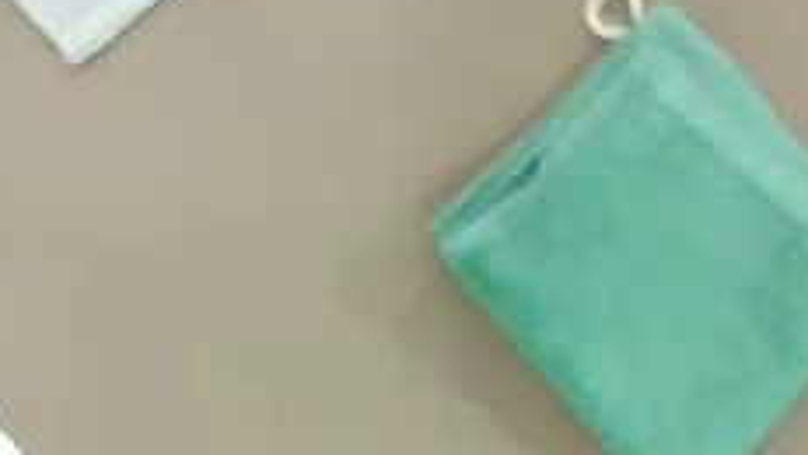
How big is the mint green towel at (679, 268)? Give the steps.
Physical span ~ 17.2 cm
Edge pixels: (539, 128), (803, 393)
Span in pixels = sqrt((803 - 539)**2 + (393 - 128)**2) = 374 px
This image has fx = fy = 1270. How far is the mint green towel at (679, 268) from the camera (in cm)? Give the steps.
Depth = focal length * physical span / span in pixels = 1270 * 17.2 / 374 = 58.4 cm
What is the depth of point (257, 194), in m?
0.577
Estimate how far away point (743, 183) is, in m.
0.582
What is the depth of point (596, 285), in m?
0.550
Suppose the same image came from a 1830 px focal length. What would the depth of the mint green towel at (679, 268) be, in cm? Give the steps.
Depth = focal length * physical span / span in pixels = 1830 * 17.2 / 374 = 84.2 cm
